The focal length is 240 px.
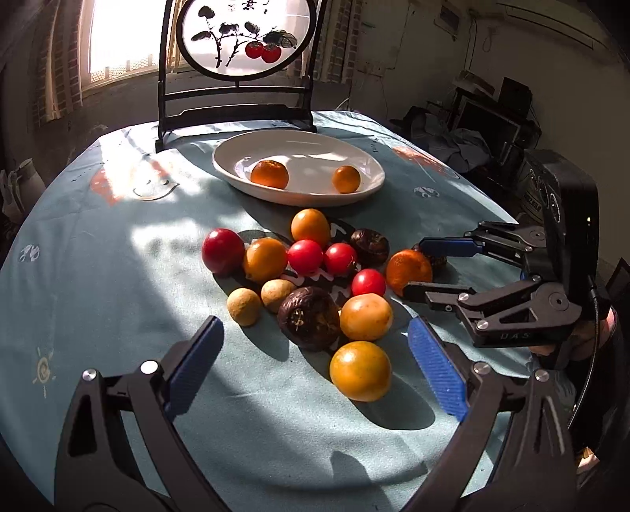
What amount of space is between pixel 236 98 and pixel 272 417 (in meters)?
1.178

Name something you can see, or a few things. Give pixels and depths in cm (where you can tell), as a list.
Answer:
- bench [98,275]
- framed painting stand [236,91]: 43.0 cm
- white oval plate [299,137]: 42.7 cm
- yellow-orange fruit [361,370]: 12.5 cm

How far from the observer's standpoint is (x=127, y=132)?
17.79 inches

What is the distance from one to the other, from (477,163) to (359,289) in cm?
109.4

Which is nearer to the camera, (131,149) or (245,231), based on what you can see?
(245,231)

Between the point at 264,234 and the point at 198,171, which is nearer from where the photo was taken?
the point at 264,234

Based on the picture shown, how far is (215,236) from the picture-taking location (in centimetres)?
18.9

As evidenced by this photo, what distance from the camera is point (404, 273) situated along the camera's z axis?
0.199 m

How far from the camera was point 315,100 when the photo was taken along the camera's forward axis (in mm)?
1057

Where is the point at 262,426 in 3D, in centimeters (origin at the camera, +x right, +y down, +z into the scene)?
(-3.3, 10.8, 11.7)

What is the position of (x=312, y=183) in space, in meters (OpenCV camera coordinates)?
(-0.003, -0.093, 0.331)

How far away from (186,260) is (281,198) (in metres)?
0.117

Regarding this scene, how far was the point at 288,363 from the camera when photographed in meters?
0.154

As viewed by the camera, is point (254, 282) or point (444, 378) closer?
point (444, 378)

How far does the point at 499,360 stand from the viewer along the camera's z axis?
16.2cm

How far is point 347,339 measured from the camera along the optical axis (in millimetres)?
174

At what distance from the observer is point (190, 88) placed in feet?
2.611

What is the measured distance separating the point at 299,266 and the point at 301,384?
99 mm
